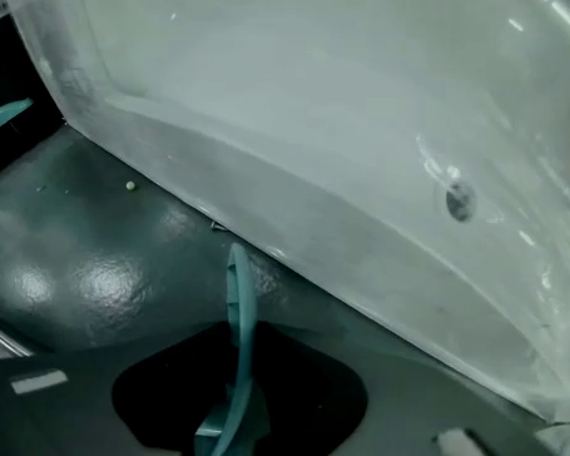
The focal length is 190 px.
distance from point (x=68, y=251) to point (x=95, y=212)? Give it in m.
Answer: Close to 0.040 m.
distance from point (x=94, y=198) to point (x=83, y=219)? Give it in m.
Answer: Close to 0.023 m.
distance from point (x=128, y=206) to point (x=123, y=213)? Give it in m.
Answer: Close to 0.009 m.
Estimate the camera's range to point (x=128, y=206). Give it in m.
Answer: 0.119 m from the camera.
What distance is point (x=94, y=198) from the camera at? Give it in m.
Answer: I'd estimate 0.115 m.
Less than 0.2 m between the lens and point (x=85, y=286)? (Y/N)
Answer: Y
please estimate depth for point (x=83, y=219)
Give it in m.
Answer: The camera is 0.103 m from point (x=83, y=219).
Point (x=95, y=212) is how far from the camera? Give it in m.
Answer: About 0.109 m from the camera.
